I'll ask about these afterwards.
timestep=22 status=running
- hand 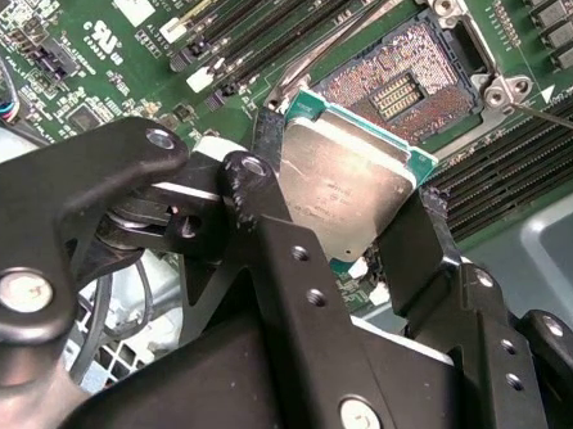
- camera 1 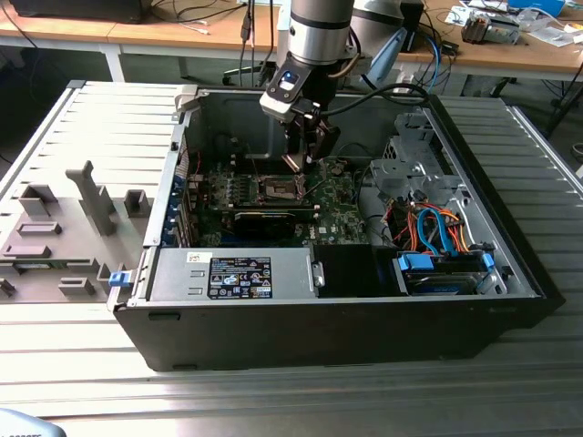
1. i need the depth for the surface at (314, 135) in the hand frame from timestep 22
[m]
0.138 m
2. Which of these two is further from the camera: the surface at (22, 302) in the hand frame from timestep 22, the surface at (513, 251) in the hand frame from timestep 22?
The surface at (513, 251) in the hand frame from timestep 22
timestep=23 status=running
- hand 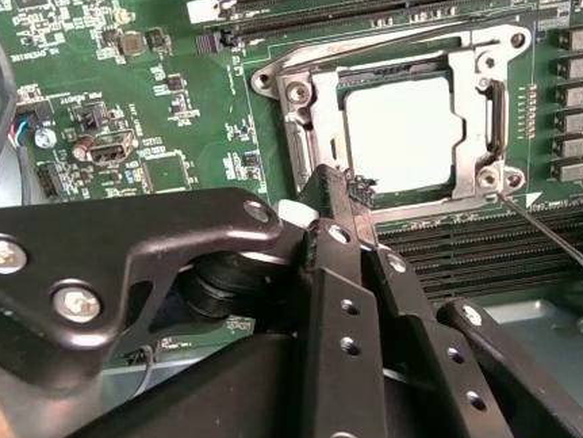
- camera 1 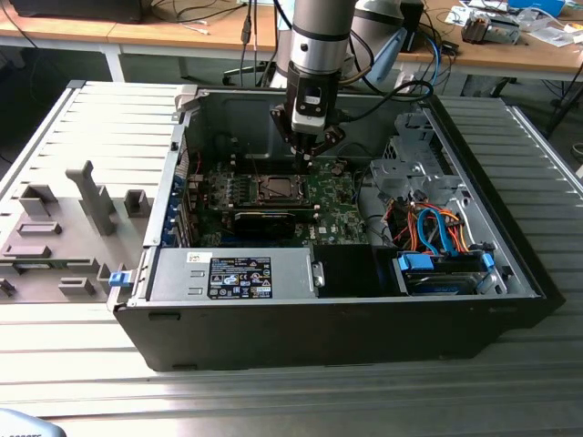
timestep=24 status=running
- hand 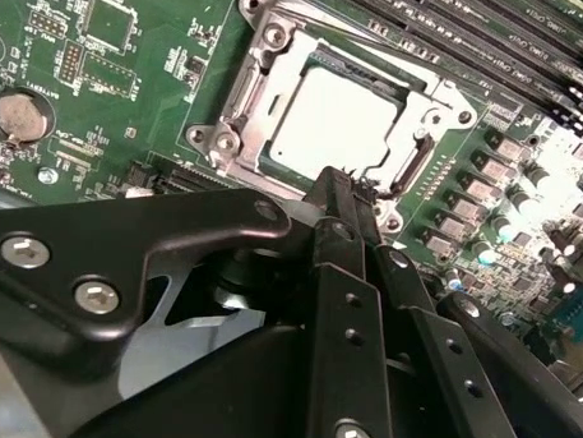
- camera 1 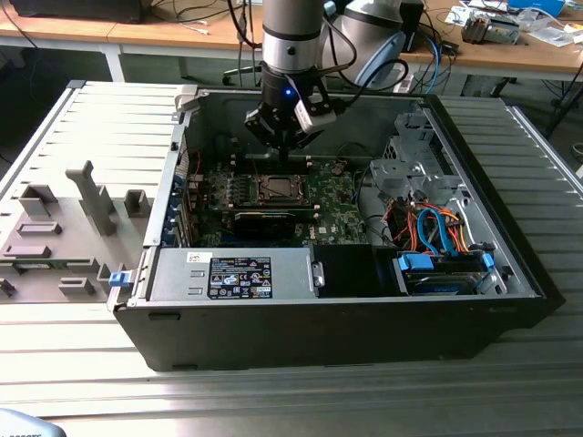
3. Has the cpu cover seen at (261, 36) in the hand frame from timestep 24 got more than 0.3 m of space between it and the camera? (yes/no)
No
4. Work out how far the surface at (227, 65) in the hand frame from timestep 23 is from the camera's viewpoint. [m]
0.197 m
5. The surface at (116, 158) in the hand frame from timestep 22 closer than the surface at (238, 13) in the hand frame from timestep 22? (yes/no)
Yes
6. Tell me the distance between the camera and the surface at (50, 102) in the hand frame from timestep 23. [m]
0.202 m
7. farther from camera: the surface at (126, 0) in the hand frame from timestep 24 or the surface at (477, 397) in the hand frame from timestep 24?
The surface at (126, 0) in the hand frame from timestep 24
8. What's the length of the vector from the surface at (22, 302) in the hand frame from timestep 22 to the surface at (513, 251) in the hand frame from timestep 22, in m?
0.227 m
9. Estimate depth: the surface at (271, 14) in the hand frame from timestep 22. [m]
0.204 m
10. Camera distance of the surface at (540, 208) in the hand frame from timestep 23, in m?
0.225 m
